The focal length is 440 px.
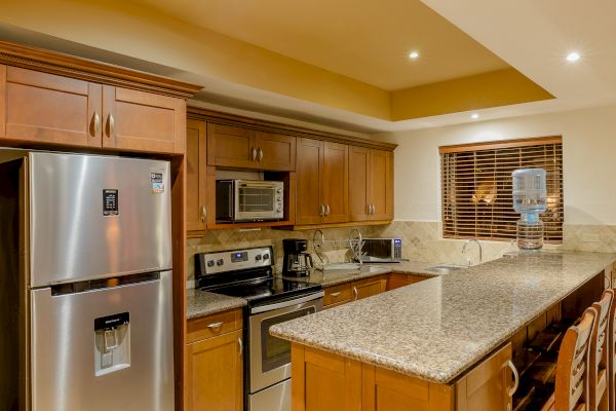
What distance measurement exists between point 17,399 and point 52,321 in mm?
397

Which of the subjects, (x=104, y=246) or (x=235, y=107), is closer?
(x=104, y=246)

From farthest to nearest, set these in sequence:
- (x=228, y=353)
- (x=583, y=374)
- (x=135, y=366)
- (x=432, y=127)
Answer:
(x=432, y=127) > (x=228, y=353) > (x=135, y=366) > (x=583, y=374)

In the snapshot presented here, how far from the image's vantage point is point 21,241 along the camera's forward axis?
6.22ft

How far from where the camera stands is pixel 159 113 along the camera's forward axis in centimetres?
232

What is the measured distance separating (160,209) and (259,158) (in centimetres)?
114

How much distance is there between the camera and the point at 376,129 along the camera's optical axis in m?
4.65

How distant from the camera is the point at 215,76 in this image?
8.75ft

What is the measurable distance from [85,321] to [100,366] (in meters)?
0.25

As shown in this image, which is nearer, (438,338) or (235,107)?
(438,338)

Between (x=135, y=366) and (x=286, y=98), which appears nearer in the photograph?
(x=135, y=366)

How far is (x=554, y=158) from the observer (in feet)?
12.6

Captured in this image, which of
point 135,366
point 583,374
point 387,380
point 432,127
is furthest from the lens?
point 432,127

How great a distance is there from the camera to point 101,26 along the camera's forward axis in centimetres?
217

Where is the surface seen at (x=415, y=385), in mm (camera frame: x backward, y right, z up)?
(-1319, 324, -545)

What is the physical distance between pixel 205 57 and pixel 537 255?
289 cm

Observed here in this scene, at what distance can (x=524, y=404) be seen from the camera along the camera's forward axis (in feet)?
6.90

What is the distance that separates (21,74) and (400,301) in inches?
76.4

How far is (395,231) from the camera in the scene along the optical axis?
4.82 metres

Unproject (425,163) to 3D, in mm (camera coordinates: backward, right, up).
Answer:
(-4574, 1232, 436)

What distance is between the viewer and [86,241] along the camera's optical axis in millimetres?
2023

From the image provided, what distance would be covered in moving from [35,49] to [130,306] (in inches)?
49.0

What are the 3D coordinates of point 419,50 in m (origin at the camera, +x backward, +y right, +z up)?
(-3.06, 0.78, 1.09)
